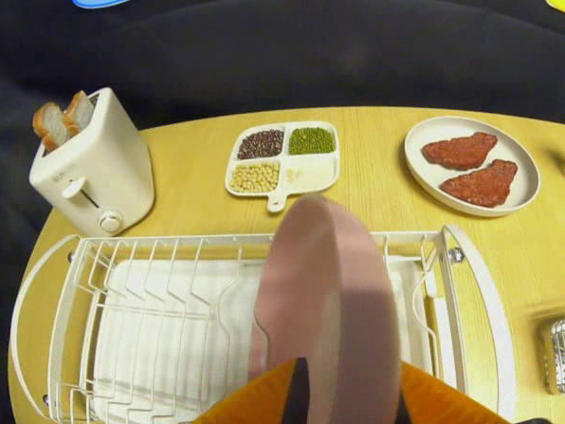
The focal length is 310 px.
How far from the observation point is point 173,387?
0.861 feet

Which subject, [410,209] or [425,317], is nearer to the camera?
[425,317]

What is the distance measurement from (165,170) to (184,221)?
0.451 feet

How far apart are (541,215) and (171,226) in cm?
51.1

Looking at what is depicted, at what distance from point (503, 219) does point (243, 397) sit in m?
0.381

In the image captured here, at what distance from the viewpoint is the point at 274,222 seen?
0.381m

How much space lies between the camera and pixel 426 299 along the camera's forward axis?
279mm

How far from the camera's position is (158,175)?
48.5cm

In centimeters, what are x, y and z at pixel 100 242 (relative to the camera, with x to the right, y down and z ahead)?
(-22.3, 3.4, 32.7)

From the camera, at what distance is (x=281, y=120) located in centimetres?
51.6

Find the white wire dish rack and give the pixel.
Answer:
[148,331]

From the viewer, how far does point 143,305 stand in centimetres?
32.9

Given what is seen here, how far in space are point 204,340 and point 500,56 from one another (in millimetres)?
741

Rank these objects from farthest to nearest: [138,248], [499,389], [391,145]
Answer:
[391,145]
[138,248]
[499,389]

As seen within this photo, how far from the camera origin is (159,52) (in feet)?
1.585

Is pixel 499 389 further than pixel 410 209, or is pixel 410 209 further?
pixel 410 209

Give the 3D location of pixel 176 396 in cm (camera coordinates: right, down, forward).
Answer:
(-12.3, 21.1, 25.7)

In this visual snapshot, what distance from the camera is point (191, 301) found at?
1.058 feet
